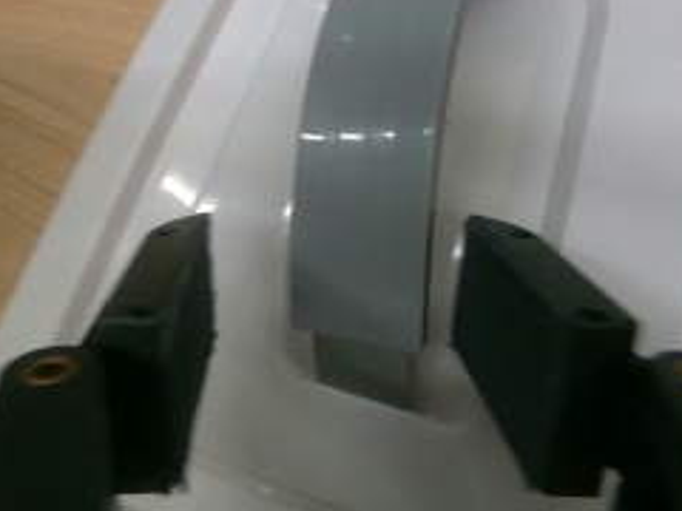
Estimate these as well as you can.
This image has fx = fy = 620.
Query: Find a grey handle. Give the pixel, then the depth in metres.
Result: x=376, y=183, 0.098 m
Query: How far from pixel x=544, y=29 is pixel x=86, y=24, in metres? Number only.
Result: 0.132
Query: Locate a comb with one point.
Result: Not in this picture
